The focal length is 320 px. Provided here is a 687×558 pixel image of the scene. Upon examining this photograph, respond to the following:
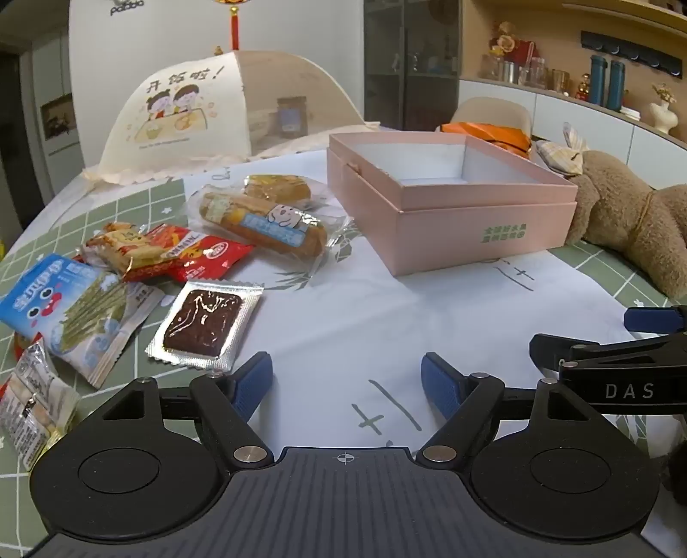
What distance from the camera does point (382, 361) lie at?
0.552 ft

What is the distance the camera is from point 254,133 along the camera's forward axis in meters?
0.51

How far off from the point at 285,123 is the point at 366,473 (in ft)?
2.35

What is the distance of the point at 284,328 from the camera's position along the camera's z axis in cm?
18.9

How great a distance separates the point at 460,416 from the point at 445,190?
0.17 m

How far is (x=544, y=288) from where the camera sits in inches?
8.59

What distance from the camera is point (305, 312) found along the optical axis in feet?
0.66

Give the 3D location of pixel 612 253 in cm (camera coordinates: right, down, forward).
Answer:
(29.7, -3.7, 26.7)

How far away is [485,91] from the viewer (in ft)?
3.57

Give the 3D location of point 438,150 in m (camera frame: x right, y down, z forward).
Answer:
(0.122, -0.178, 0.387)

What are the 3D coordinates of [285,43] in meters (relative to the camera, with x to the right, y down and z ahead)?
(-0.356, -1.436, 1.498)

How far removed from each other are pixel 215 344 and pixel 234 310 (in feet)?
0.09

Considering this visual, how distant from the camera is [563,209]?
24.4cm

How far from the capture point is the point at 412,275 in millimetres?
231

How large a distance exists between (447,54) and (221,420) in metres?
1.74

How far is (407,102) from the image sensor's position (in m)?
1.56

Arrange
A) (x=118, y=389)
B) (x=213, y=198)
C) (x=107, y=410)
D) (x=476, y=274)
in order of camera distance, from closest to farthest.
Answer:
(x=107, y=410) → (x=118, y=389) → (x=476, y=274) → (x=213, y=198)

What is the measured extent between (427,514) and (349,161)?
0.903ft

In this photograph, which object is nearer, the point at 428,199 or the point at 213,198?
the point at 428,199

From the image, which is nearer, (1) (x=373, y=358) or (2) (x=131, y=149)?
(1) (x=373, y=358)

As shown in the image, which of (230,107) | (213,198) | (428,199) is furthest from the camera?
(230,107)

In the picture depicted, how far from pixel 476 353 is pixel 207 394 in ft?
0.47

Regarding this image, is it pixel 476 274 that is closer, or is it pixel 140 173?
pixel 476 274
